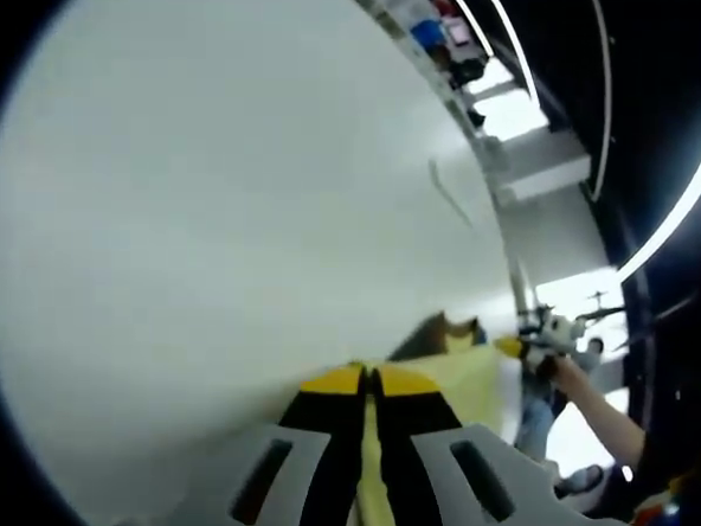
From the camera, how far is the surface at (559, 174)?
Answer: 301.2 cm
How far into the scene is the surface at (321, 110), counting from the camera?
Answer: 16.9 cm
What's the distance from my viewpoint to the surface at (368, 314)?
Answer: 15.5 cm
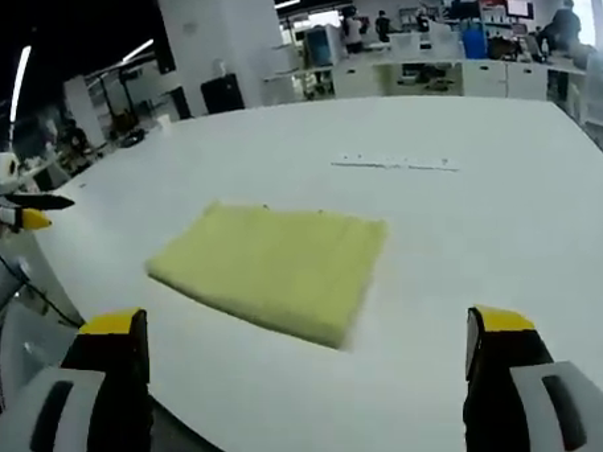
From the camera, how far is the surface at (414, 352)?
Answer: 25.4 cm
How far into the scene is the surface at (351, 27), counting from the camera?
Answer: 356.7 cm
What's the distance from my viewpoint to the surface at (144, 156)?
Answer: 113.8 cm
